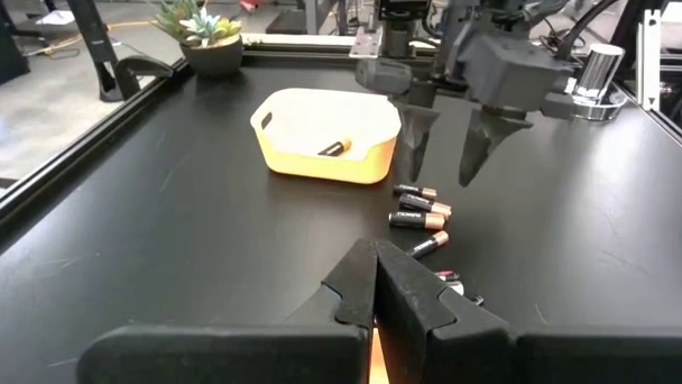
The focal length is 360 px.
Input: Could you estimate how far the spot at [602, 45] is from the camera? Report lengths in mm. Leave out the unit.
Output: 541
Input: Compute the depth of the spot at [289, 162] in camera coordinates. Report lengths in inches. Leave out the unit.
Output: 16.8
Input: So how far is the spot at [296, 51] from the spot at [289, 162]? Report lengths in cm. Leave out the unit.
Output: 46.0
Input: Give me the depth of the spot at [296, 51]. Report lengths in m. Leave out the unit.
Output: 0.794
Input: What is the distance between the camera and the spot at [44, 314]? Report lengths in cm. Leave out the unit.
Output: 29.4
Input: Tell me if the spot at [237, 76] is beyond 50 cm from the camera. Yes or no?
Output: yes
